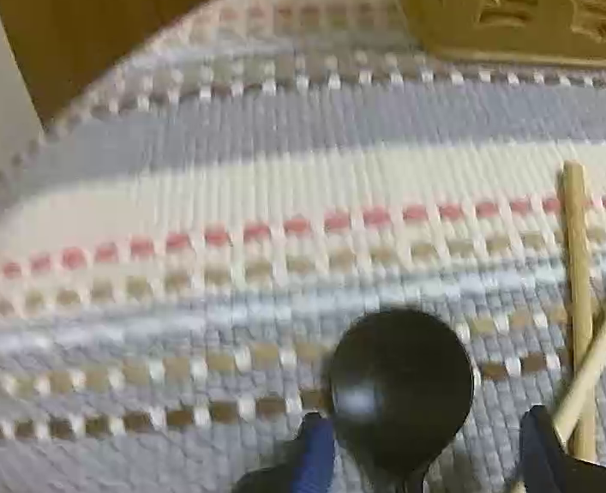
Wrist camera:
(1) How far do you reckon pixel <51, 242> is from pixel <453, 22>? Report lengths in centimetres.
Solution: About 17.7 cm, straight-line.
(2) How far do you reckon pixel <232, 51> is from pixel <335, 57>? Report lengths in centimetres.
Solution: About 4.5 cm, straight-line.
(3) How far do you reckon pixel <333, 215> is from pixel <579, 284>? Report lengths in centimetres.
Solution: About 8.3 cm, straight-line.
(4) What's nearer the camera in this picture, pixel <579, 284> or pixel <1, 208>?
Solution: It looks like pixel <579, 284> is nearer.
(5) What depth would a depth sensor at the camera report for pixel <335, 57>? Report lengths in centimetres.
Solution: It's roughly 21.7 cm from the lens.
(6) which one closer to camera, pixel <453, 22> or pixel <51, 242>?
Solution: Closer: pixel <51, 242>
